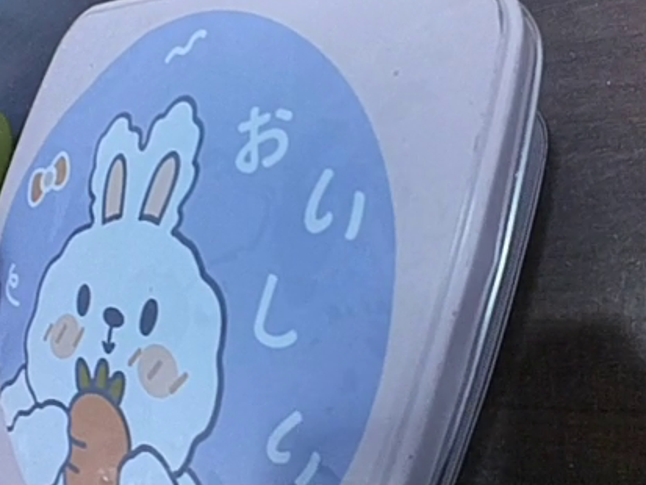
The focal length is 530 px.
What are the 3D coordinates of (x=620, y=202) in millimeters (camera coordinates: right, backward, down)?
(82, -131, -11)

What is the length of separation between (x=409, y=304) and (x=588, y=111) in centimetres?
9.3

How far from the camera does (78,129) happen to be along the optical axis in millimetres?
171

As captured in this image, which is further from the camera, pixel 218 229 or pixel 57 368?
pixel 57 368

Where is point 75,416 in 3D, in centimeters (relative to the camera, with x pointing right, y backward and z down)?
(-7.4, -14.0, 5.1)

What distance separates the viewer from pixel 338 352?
0.10 meters

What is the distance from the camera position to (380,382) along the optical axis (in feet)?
0.31

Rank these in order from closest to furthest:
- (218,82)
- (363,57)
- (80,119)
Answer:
(363,57) < (218,82) < (80,119)

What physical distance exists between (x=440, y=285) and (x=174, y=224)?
0.07 metres

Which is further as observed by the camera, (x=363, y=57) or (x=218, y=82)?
(x=218, y=82)

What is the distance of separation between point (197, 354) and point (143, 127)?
0.07 meters

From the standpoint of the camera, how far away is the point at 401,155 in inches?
4.01

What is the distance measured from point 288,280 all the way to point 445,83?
51 mm

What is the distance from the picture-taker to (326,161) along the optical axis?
111mm

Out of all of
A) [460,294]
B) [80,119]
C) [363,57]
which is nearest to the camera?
[460,294]

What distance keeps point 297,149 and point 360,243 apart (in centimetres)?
2.8

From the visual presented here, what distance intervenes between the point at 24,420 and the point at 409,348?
14.1 centimetres

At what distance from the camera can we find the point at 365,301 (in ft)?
0.33

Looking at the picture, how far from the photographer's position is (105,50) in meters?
0.17

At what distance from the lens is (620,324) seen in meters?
0.12

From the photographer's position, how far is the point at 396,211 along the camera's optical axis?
3.93 inches

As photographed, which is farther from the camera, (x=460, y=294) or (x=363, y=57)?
(x=363, y=57)

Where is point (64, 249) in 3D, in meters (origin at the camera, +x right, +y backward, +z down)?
(-0.084, -0.159, 0.002)
